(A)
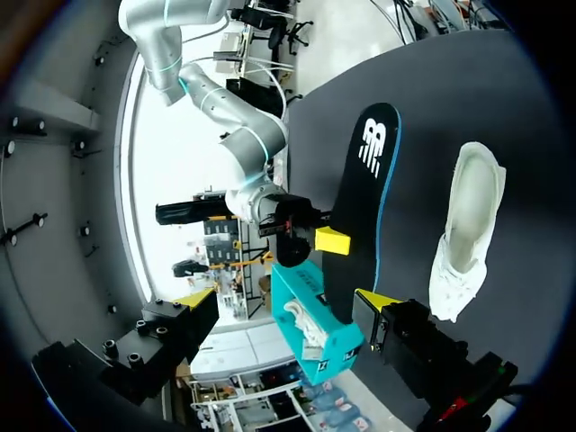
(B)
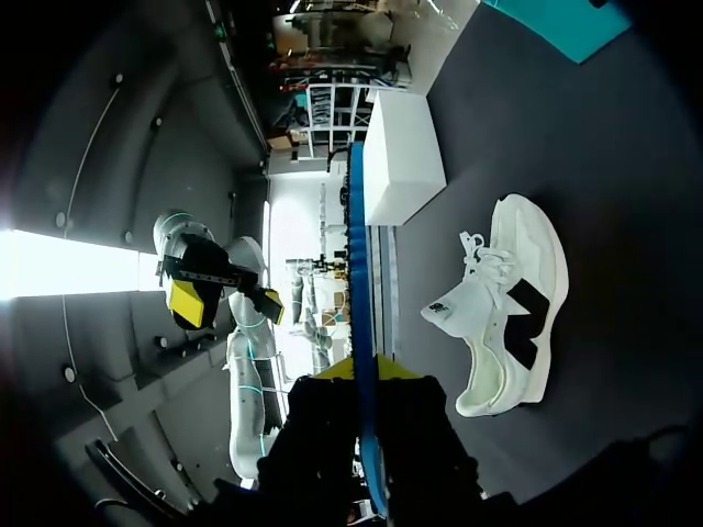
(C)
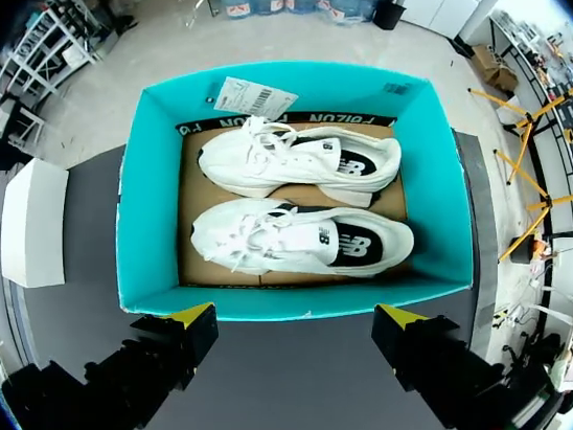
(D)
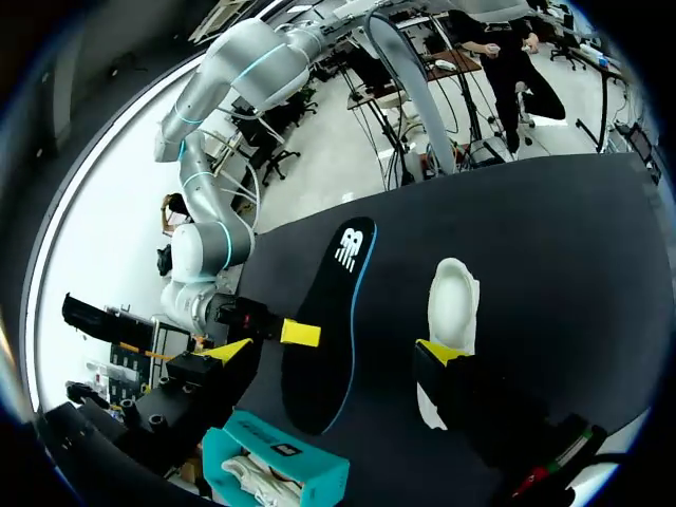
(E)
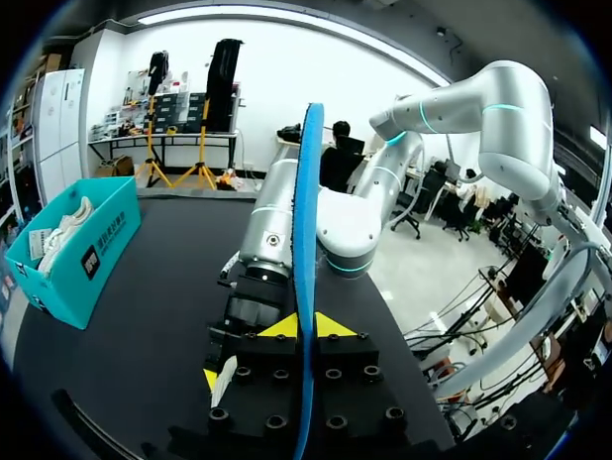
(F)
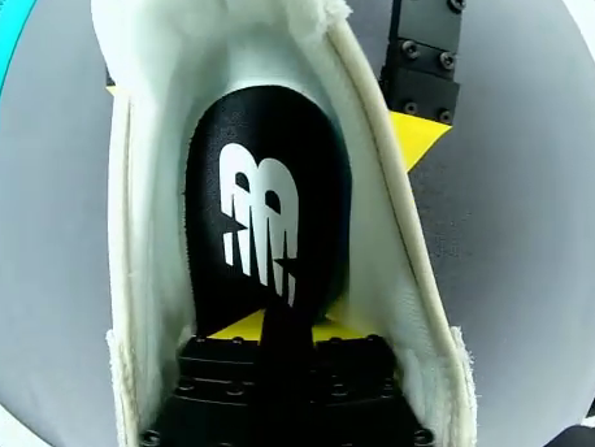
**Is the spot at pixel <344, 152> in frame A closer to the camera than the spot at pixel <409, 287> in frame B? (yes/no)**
Yes.

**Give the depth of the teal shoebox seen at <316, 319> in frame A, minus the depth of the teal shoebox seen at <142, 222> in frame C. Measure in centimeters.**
19.3 centimeters.

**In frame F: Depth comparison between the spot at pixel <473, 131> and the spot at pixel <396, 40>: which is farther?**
The spot at pixel <473, 131>.

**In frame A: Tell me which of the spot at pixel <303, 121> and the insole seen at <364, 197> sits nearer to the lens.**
The insole seen at <364, 197>.

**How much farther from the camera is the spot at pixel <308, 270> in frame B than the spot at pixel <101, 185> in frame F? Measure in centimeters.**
160.3 centimeters.

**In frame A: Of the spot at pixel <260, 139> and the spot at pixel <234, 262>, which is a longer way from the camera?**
The spot at pixel <234, 262>.

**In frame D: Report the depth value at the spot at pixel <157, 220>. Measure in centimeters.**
224.7 centimeters.

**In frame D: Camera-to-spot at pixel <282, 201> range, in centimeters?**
254.0 centimeters.

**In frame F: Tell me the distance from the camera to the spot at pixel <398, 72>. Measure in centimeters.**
6.3 centimeters.

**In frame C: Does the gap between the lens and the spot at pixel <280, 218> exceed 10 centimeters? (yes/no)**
Yes.

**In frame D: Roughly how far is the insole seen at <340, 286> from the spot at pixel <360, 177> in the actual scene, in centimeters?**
185.3 centimeters.

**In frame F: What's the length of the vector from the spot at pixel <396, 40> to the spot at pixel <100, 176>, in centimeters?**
17.6 centimeters.

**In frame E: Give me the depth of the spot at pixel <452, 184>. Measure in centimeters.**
328.9 centimeters.

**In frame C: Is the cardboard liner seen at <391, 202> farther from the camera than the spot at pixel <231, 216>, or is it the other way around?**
The cardboard liner seen at <391, 202>.

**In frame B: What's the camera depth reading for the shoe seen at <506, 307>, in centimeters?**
21.8 centimeters.

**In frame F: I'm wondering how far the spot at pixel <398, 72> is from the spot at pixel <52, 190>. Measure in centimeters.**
22.9 centimeters.

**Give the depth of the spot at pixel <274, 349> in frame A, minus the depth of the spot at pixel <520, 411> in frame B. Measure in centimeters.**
233.5 centimeters.

